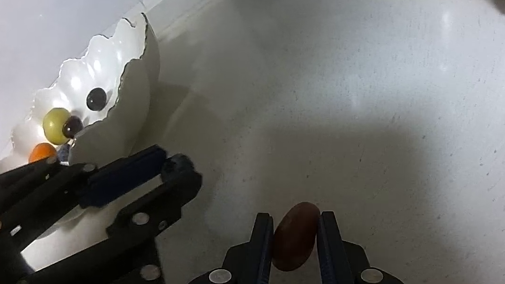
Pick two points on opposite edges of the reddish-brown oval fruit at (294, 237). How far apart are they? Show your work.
True size ≈ 3.0 cm
Endpoints: (288, 271), (301, 202)
Apparent size = sqrt((301 - 288)^2 + (271 - 202)^2) = 70 px
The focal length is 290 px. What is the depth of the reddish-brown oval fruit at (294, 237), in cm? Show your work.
Distance from the camera = focal length * true size / apparent size = 290 * 3.0 / 70 = 12.4 cm
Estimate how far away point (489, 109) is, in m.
0.15
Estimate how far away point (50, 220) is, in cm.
10.2
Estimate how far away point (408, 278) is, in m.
0.12
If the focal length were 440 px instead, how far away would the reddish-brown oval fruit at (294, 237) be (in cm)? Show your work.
Distance from the camera = focal length * true size / apparent size = 440 * 3.0 / 70 = 18.9 cm
